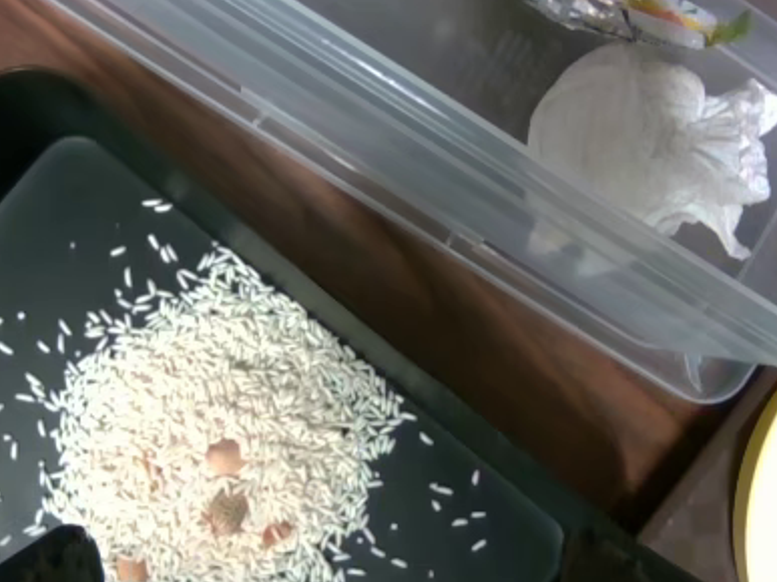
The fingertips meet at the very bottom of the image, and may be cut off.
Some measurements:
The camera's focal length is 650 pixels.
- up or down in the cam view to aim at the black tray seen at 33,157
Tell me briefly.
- Go up.
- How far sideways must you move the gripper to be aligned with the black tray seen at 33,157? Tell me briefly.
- 4.2 in left.
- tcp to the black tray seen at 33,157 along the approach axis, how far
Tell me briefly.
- Approx. 6.7 in.
